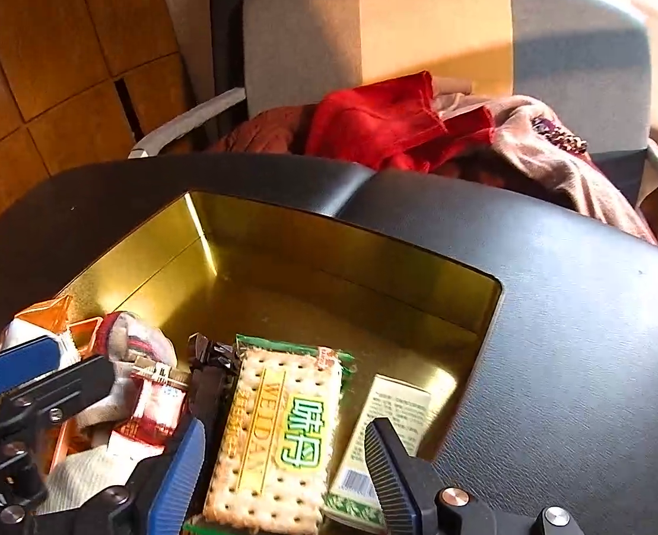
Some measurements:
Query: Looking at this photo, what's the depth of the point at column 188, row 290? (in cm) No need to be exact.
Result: around 29 centimeters
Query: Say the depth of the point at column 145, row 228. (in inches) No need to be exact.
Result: around 11 inches
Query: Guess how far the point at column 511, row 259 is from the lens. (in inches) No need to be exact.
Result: around 12 inches
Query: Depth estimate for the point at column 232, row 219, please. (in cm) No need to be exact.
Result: around 31 centimeters
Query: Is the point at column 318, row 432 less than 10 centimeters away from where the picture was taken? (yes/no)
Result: no
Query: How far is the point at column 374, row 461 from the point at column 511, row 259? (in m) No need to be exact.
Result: around 0.26 meters
